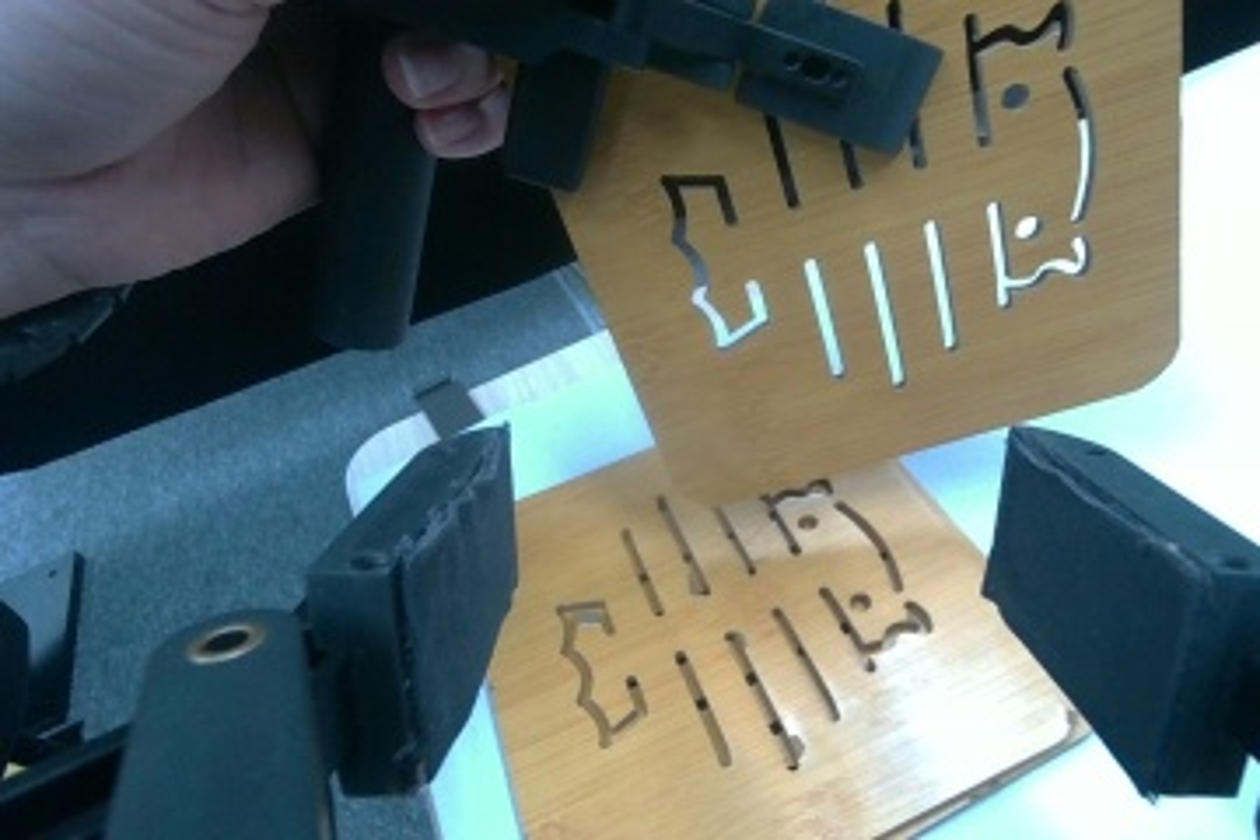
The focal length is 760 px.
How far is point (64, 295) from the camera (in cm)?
15.3
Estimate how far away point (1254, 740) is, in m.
0.067
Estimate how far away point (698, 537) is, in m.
0.240
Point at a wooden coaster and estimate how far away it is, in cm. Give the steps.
Location: (869, 306)
Endpoints: (603, 305), (1176, 143)
Size in pixels = √((1176 - 603)² + (305 - 143)²) = 595 px
Real size ≈ 13.7 cm
Distance = focal length · real size / size in pixels = 760 · 13.7 / 595 = 17.5 cm
